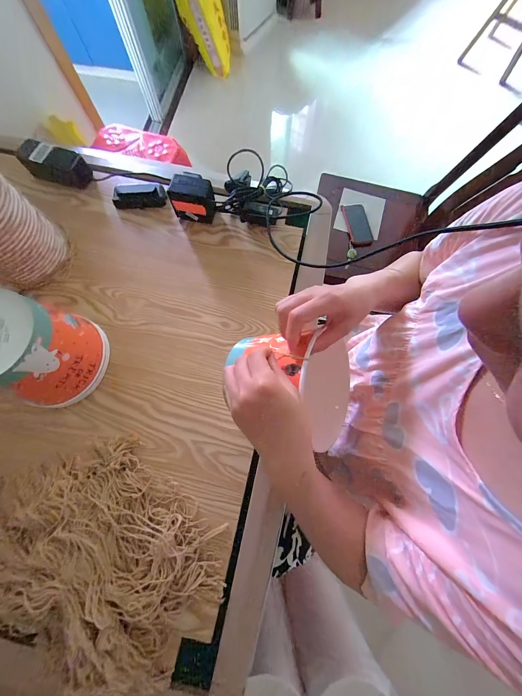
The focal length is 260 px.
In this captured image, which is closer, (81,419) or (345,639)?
(81,419)

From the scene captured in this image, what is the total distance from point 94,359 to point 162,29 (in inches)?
91.21

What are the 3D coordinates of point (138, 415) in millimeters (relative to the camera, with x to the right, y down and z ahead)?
(-212, 116, 449)

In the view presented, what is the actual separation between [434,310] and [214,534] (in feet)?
1.427

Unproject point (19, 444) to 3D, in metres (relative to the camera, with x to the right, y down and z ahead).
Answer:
(-0.408, 0.162, 0.439)

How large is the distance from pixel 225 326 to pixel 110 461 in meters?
0.292

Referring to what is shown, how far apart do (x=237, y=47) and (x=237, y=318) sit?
2.622m

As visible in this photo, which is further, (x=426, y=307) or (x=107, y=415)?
(x=107, y=415)

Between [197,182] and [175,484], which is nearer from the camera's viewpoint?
[175,484]

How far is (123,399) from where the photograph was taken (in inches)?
18.07

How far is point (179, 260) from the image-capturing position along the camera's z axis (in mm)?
543

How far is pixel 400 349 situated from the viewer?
326 mm

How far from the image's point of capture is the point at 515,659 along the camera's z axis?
0.170 meters

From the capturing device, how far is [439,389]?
0.266 meters

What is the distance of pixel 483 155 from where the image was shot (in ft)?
2.705

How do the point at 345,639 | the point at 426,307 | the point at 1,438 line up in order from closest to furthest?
the point at 426,307 → the point at 1,438 → the point at 345,639

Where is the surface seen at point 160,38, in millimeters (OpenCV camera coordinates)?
(-630, -1937, 1619)

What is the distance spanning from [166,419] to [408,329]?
39.6 centimetres

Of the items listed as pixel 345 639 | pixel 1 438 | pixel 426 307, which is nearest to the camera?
pixel 426 307

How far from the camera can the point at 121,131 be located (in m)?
0.865

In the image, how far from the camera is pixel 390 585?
0.255 metres

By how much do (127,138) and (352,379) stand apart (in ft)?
3.471

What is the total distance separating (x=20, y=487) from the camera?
399mm
